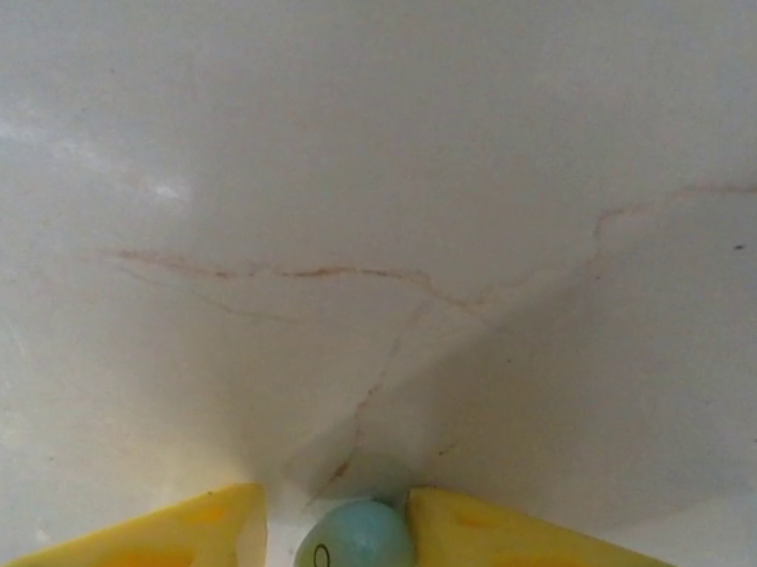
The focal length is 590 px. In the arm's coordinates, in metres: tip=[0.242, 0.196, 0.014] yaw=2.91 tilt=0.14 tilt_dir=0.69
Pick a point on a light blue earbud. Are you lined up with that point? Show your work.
Light blue earbud: at (355, 563)
Going straight down, the gripper lands at: (338, 512)
Gap right in the image: about 0.004 m
Gap up in the image: about 0.006 m (as if seen from straight overhead; perspective puts the point's pixel below the landing spot)
Image right, in the arm's axes = (cos(yaw), sin(yaw)) = (cos(2.91), sin(2.91)) = (-0.973, 0.230)
Image up, in the arm's axes = (-sin(yaw), cos(yaw)) = (-0.230, -0.973)
Move = gap right * image right + gap up * image up = 0.004 * (-0.973, 0.230) + 0.006 * (-0.230, -0.973) = (-0.005, -0.005) m
New position = tip + move = (0.242, 0.196) + (-0.005, -0.005) = (0.237, 0.191) m
Distance to move = sqrt((-0.005)^2 + (-0.005)^2) = 0.007 m
Lined up (within 0.02 m)? 0.007 < 0.02, so yes
